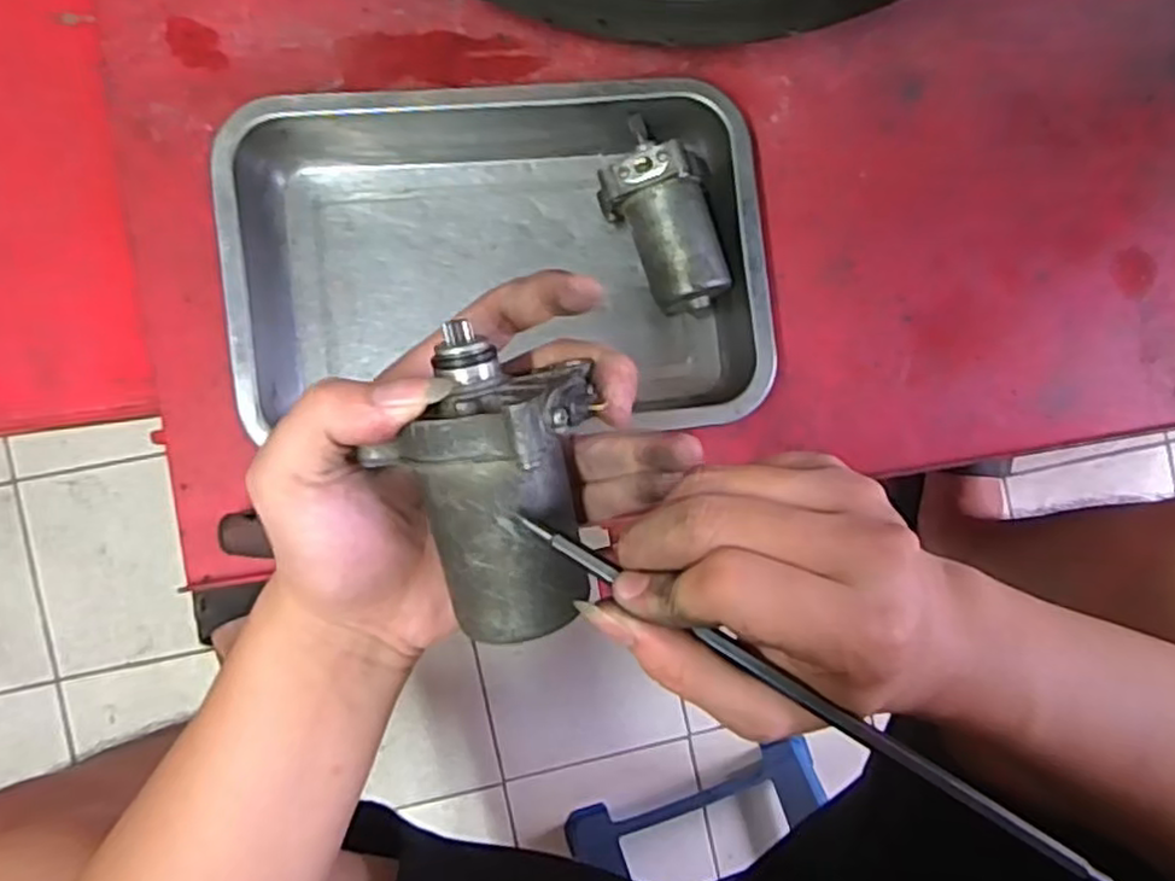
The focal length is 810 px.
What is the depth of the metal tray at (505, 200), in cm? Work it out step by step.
Opposite edges: (219, 275), (766, 250)
Actual span ≈ 33.4 cm
Span in pixels = √((766 − 219)² + (275 − 250)²) = 548 px
Depth = focal length × actual span / span in pixels = 810 × 33.4 / 548 = 49.4 cm
